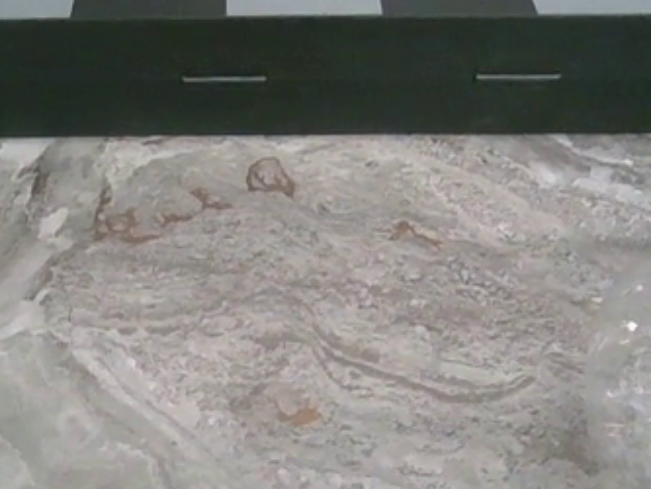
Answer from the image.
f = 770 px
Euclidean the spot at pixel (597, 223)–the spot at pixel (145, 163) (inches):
5.0
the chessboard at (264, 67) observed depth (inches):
8.2
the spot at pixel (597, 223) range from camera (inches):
8.6
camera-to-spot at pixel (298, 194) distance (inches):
8.5
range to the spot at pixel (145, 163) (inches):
8.6
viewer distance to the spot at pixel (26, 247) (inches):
7.7
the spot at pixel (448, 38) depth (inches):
8.2
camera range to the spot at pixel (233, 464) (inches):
6.4
